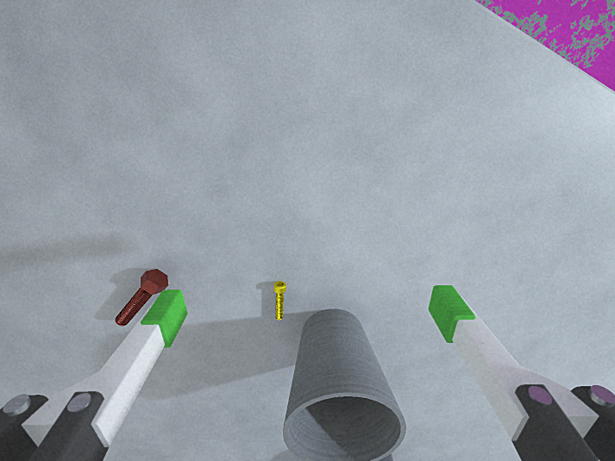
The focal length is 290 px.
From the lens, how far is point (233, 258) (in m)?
0.204

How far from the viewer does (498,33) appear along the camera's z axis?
0.491 feet

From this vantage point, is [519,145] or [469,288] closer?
[519,145]

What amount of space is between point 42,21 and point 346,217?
0.637ft

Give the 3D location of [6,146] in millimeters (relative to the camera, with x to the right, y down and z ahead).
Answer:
(-180, -50, 170)

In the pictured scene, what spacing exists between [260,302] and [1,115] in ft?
0.636

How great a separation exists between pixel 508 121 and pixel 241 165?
0.525 ft

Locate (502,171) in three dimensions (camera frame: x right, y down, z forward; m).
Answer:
(0.122, -0.037, 0.180)

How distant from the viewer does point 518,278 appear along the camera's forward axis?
215 mm

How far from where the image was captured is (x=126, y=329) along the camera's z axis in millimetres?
231

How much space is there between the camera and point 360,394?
0.492ft

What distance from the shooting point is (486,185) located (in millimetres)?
184

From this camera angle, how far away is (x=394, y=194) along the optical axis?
0.610 feet

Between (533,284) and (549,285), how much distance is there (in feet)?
0.042

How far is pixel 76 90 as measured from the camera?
15.8 cm

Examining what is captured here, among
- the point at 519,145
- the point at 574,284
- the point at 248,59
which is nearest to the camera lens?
the point at 248,59

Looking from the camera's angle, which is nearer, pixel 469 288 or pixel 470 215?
pixel 470 215
